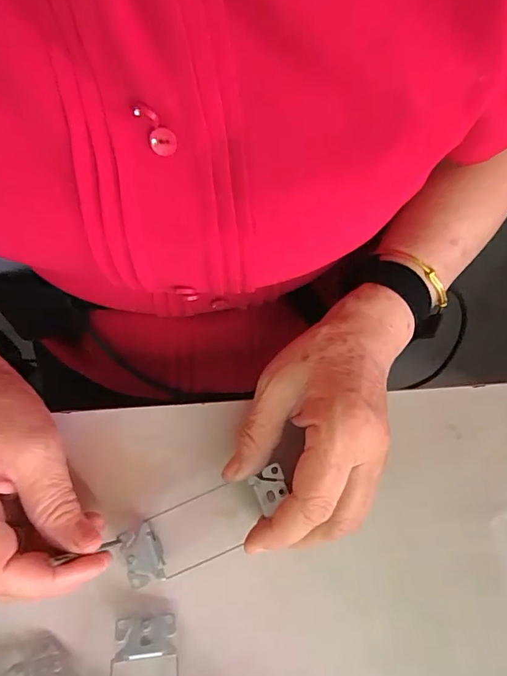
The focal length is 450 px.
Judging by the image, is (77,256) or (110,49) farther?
(77,256)

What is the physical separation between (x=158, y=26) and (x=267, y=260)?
4.45 inches

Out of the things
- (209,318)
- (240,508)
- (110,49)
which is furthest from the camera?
(209,318)

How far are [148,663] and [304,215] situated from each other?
0.258 metres

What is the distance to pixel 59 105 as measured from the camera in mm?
197

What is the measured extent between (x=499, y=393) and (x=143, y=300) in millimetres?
256

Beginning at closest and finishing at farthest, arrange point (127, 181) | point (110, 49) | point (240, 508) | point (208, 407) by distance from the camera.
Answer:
1. point (110, 49)
2. point (127, 181)
3. point (240, 508)
4. point (208, 407)

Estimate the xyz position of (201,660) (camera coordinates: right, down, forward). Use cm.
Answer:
(-2.9, 18.1, 24.5)

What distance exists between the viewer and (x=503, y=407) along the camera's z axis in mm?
312

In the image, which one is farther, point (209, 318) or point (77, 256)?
point (209, 318)

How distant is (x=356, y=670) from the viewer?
0.811 feet

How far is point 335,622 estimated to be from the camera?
10.12 inches

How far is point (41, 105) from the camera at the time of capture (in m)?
0.195

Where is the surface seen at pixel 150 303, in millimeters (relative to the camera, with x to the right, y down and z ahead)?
(-69, -23, 302)

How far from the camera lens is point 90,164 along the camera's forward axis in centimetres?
21.0

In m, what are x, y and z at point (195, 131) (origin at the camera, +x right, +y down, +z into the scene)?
(-0.026, -0.093, 0.209)

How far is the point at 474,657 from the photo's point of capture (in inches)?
9.27

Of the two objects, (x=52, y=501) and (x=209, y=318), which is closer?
(x=52, y=501)

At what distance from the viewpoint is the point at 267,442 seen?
260 mm

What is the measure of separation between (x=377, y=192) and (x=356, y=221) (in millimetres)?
21

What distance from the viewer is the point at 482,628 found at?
238 mm

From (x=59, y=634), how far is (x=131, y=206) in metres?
0.242

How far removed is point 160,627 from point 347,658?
10.8cm
